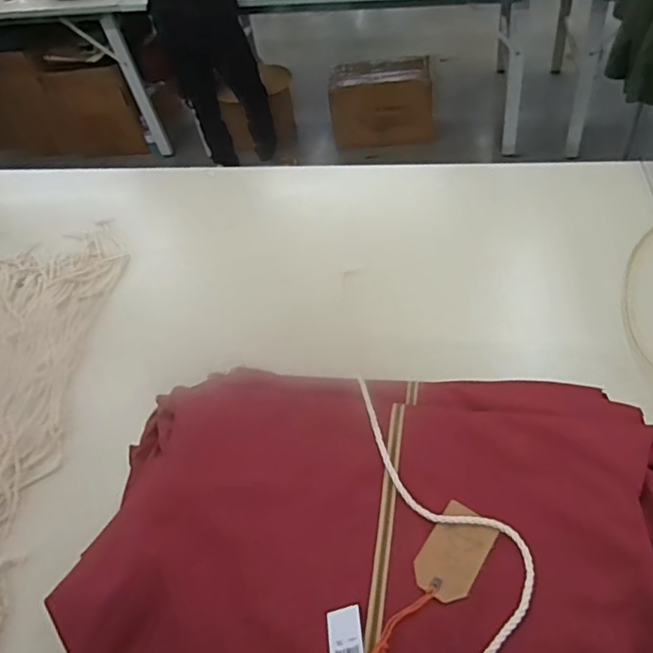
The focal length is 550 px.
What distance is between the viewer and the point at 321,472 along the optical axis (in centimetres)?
62.3

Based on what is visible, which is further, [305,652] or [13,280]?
[13,280]

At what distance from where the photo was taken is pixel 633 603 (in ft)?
1.62

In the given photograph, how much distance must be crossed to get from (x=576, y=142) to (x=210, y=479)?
245.3cm

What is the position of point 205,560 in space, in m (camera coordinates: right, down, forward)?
(-0.117, 0.233, 0.562)

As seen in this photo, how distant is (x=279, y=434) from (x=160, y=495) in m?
0.14

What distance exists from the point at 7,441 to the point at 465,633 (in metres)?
0.72

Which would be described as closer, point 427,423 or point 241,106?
point 427,423

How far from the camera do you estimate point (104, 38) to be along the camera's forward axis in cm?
250.7

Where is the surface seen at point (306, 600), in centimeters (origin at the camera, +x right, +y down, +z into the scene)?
(-1.7, 26.8, 54.3)

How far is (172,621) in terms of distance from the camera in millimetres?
531

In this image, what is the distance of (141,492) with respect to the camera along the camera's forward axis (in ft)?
2.13

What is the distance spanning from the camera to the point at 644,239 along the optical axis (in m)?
1.02

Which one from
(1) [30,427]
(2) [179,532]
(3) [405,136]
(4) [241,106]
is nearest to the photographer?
(2) [179,532]

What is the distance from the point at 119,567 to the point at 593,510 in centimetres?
48.2

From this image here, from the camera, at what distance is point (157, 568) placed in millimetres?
559

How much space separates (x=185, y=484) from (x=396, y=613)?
26.2 centimetres

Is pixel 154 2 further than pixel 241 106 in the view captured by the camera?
No

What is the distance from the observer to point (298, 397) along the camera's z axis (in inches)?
27.09

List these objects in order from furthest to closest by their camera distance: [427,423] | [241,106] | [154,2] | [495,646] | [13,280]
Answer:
[241,106]
[154,2]
[13,280]
[427,423]
[495,646]

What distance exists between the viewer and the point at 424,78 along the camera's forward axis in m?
2.60

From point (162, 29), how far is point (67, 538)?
79.81 inches

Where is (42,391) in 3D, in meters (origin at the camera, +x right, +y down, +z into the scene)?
(-0.459, 0.108, 0.950)
